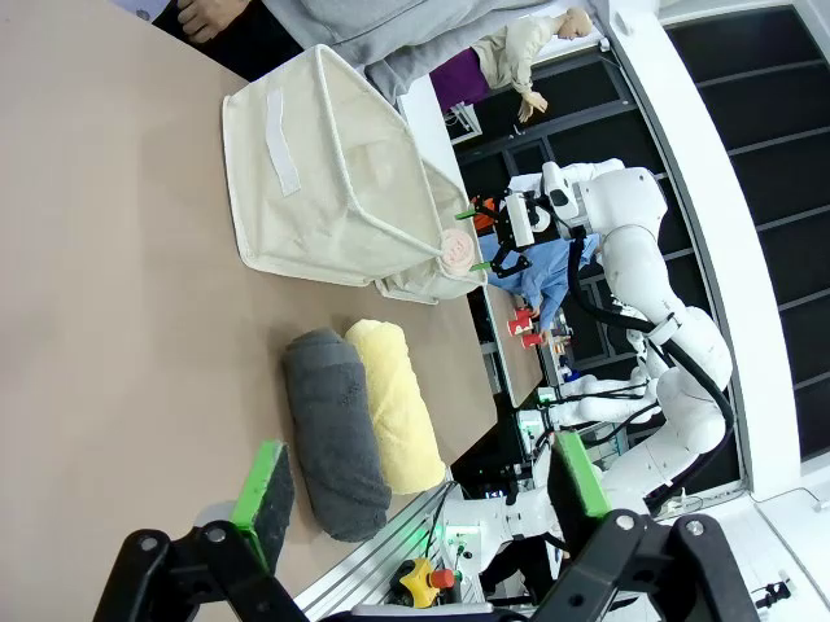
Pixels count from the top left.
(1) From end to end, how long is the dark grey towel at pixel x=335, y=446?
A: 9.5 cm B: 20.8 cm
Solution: B
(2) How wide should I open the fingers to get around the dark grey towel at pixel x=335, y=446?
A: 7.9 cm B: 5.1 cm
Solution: A
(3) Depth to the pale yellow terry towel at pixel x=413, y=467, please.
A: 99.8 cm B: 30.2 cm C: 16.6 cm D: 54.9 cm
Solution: D
